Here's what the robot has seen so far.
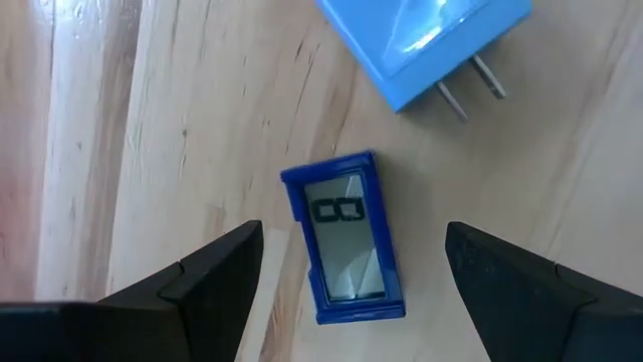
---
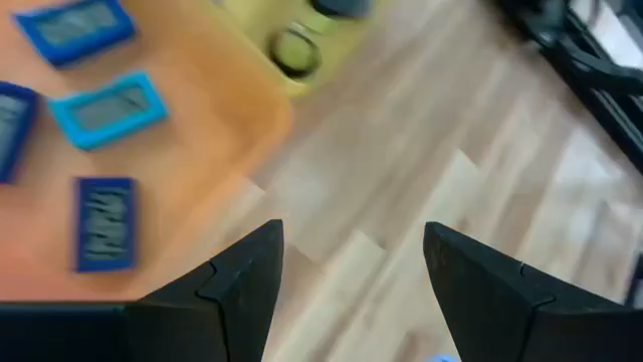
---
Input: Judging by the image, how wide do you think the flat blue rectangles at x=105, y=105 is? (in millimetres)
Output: Best guess: 36 millimetres.
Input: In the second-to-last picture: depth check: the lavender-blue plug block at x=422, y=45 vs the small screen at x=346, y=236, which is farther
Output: The small screen is more distant.
